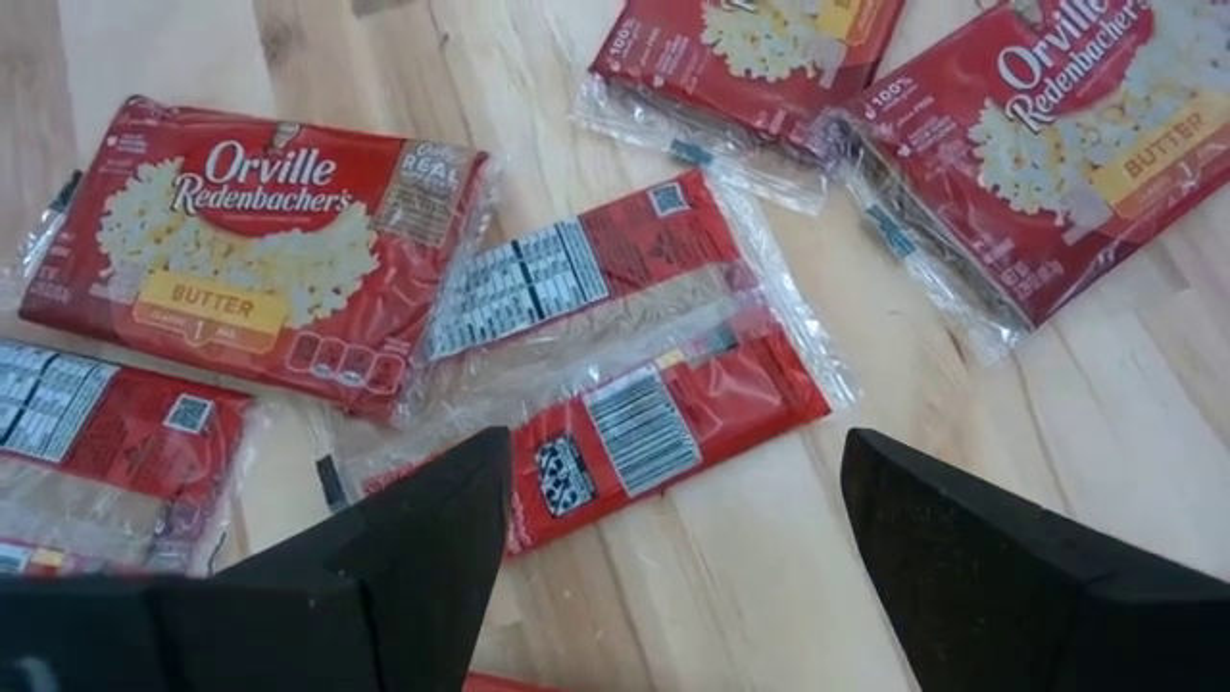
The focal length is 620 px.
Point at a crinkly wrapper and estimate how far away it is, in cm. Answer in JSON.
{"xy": [250, 252], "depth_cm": 22.9}
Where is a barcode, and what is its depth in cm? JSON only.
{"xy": [635, 412], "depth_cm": 21.5}
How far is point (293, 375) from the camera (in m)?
0.216
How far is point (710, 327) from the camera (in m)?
0.224
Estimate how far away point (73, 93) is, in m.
0.275
